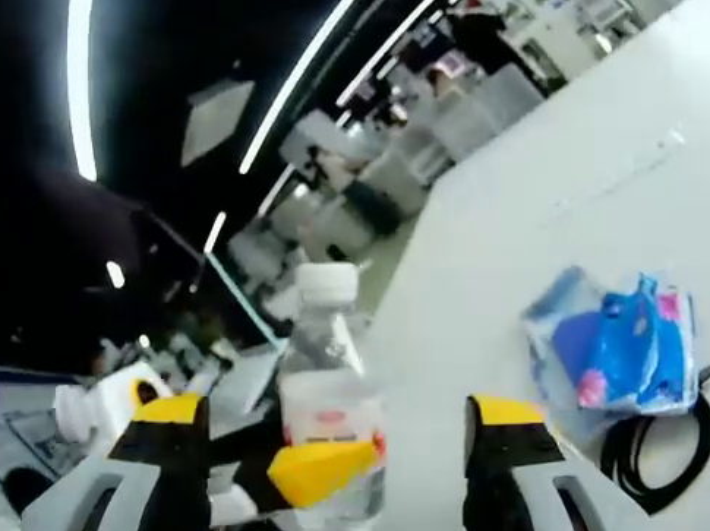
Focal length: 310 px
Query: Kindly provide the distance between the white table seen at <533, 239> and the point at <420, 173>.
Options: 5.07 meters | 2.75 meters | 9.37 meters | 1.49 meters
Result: 2.75 meters
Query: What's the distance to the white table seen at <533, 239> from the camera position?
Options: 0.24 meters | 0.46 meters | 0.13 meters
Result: 0.46 meters
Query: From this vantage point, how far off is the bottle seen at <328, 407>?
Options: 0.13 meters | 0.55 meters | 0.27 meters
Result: 0.13 meters
